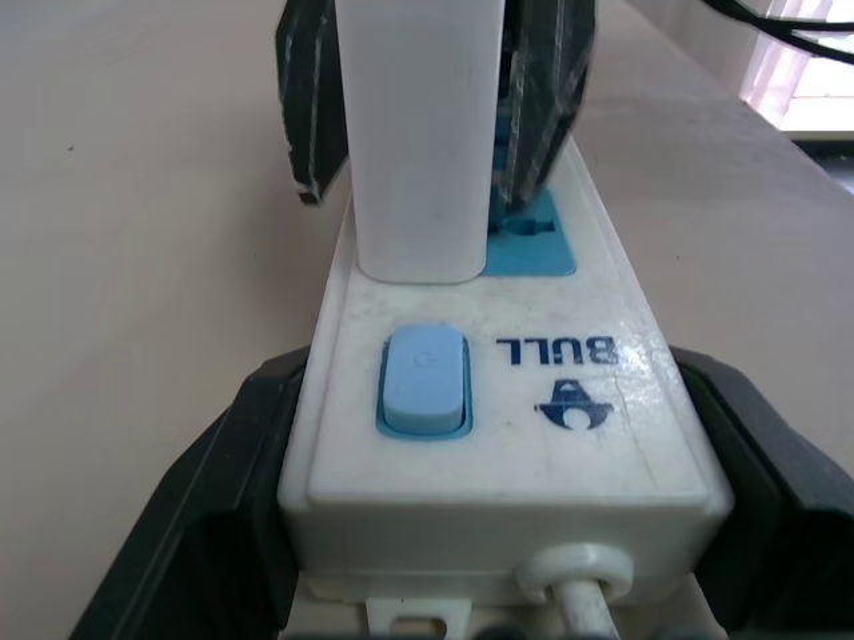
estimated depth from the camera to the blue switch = 7.2 centimeters.
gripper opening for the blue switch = 1.3 centimeters.
